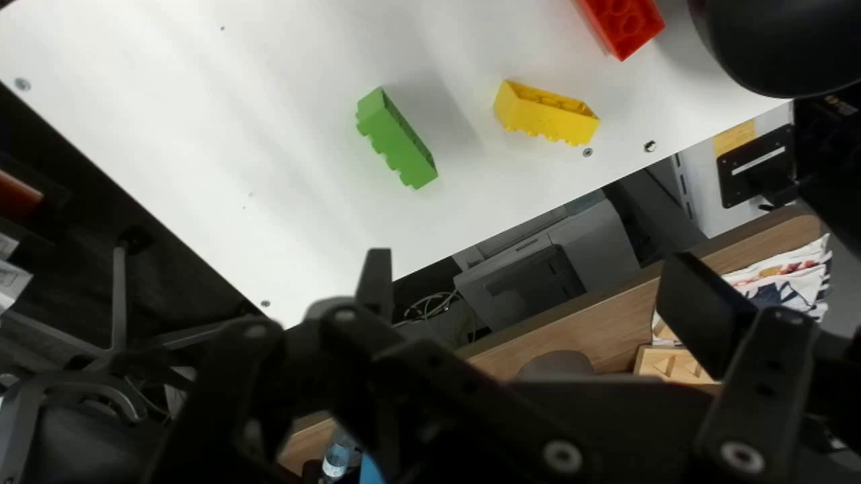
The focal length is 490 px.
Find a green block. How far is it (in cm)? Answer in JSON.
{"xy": [397, 138], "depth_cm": 31.2}
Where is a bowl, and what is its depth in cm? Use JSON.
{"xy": [787, 47], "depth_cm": 31.7}
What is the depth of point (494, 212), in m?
0.41
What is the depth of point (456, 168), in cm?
37.2
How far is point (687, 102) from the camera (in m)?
0.36
